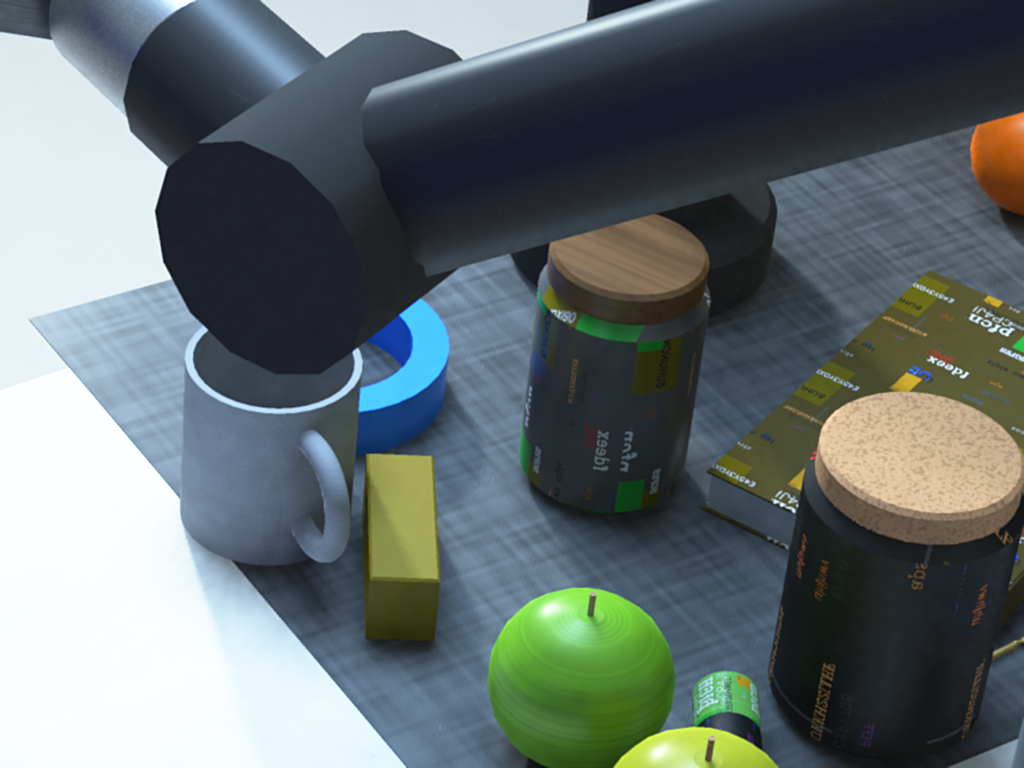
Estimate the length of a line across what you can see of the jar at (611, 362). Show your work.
True size ≈ 7.0 cm
Endpoints: (530, 352), (699, 373)
Size in pixels = √((699 - 530)² + (373 - 352)²) = 170 px
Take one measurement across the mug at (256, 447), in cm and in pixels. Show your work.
True size ≈ 6.9 cm
Endpoints: (182, 441), (354, 455)
Size in pixels = √((354 - 182)² + (455 - 441)²) = 173 px
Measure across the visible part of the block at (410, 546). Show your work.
True size ≈ 2.9 cm
Endpoints: (363, 548), (437, 546)
Size in pixels = √((437 - 363)² + (548 - 546)²) = 74 px
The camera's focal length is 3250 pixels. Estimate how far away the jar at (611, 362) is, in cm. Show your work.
Depth = focal length × true size / size in pixels = 3250 × 7.0 / 170 = 133.8 cm
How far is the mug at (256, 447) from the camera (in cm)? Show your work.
Depth = focal length × true size / size in pixels = 3250 × 6.9 / 173 = 129.6 cm
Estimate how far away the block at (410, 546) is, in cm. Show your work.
Depth = focal length × true size / size in pixels = 3250 × 2.9 / 74 = 127.4 cm
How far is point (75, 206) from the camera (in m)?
3.040
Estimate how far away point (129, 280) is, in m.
2.951
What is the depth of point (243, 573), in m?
1.310
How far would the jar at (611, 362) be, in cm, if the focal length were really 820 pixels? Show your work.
Depth = focal length × true size / size in pixels = 820 × 7.0 / 170 = 33.8 cm
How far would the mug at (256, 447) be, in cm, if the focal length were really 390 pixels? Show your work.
Depth = focal length × true size / size in pixels = 390 × 6.9 / 173 = 15.6 cm
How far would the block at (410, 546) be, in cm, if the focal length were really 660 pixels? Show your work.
Depth = focal length × true size / size in pixels = 660 × 2.9 / 74 = 25.9 cm
